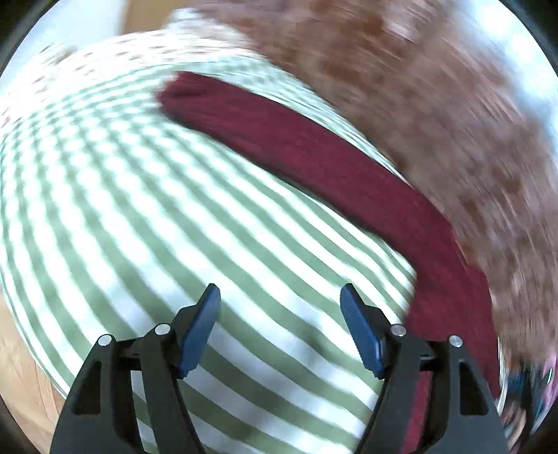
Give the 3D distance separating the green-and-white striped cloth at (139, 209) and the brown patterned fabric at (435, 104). 461 mm.
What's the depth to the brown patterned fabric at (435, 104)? 256 mm.
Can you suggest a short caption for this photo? Gripper reaching toward rumpled fabrics
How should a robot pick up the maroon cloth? Pinch a raised fold and lift gently
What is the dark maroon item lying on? Green-and-white striped fabric
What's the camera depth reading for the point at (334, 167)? 242 mm.
